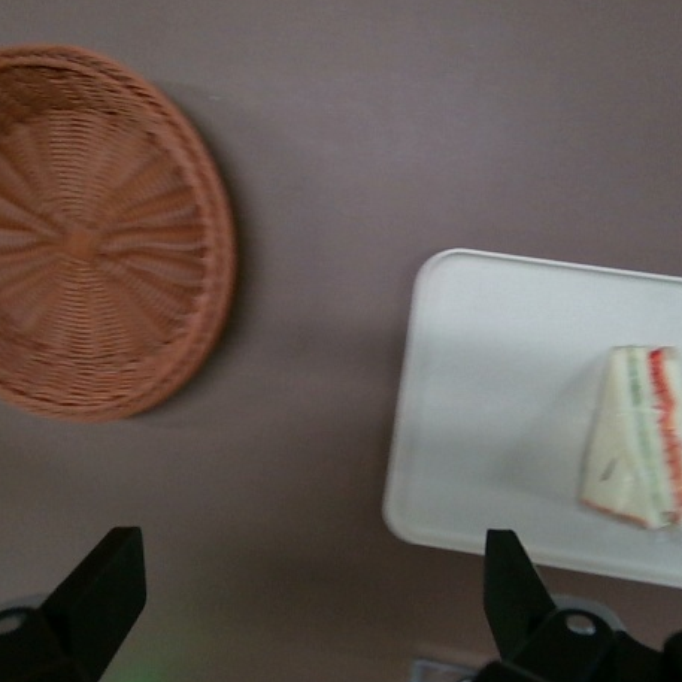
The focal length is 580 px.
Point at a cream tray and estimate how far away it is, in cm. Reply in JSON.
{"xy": [493, 388], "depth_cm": 49.0}
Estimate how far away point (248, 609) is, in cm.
57.2
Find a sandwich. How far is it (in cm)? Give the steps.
Pixel: (643, 439)
Edges: (636, 346), (636, 524)
Size in the image = 524 - 346 = 178 px
Actual size ≈ 13.8 cm
Distance from the camera = focal length × actual size / size in the image = 580 × 13.8 / 178 = 45.0 cm
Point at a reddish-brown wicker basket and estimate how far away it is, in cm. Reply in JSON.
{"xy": [61, 230], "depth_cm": 49.3}
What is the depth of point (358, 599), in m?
0.553
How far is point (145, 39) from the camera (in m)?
0.463
